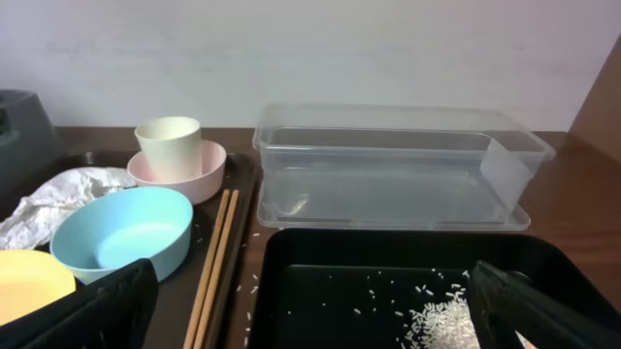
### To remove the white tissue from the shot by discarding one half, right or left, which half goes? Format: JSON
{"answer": "left"}

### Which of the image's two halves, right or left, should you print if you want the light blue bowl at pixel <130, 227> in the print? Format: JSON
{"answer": "left"}

